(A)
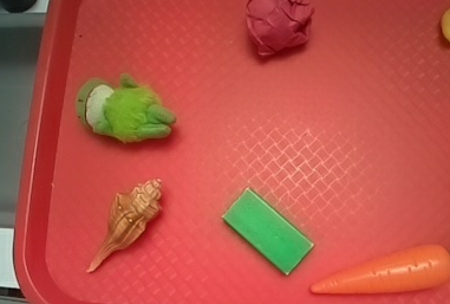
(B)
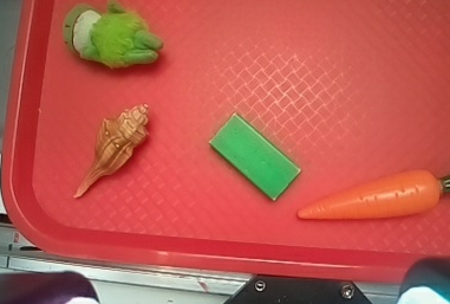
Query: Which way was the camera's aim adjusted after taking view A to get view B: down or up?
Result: down
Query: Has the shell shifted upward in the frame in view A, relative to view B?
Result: no
